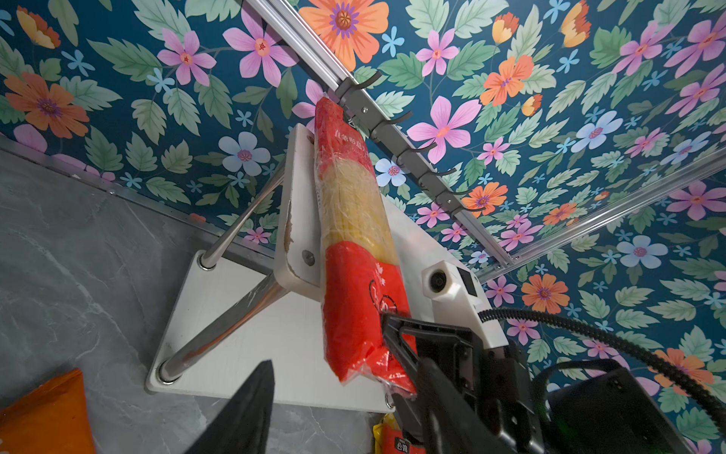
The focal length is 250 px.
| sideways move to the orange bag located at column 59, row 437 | 28.8 centimeters left |
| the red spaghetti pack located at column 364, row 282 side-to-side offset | 1.1 centimeters right |
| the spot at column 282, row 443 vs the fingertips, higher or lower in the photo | Lower |
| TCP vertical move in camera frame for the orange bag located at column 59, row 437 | Down |
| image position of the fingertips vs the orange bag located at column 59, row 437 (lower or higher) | Higher |
